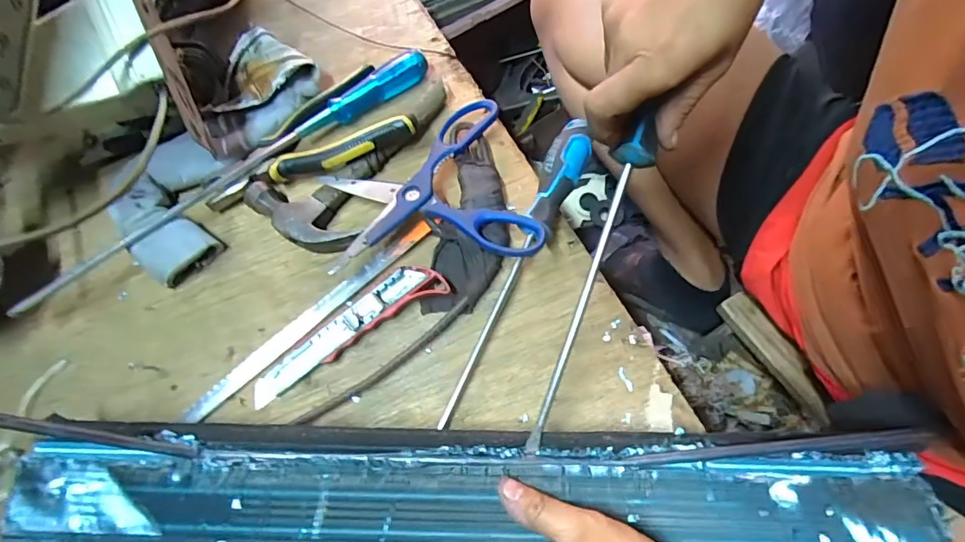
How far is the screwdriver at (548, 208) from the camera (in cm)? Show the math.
Edge pixels: (574, 120), (446, 429)
Real span across the line of sight ≈ 26.3 cm
Span in pixels = √((574 - 446)² + (429 - 120)²) = 334 px
Focal length ≈ 480 px
Distance = focal length × real span / span in pixels = 480 × 26.3 / 334 = 37.8 cm
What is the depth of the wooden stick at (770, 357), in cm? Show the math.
Edge pixels: (723, 300), (828, 423)
Real span across the line of sight ≈ 17.3 cm
Span in pixels = √((828 - 723)² + (423 - 300)²) = 162 px
Distance = focal length × real span / span in pixels = 480 × 17.3 / 162 = 51.3 cm
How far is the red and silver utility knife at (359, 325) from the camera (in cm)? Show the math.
Edge pixels: (252, 393), (442, 275)
Real span across the line of sight ≈ 16.8 cm
Span in pixels = √((442 - 252)² + (393 - 275)²) = 224 px
Distance = focal length × real span / span in pixels = 480 × 16.8 / 224 = 36.0 cm
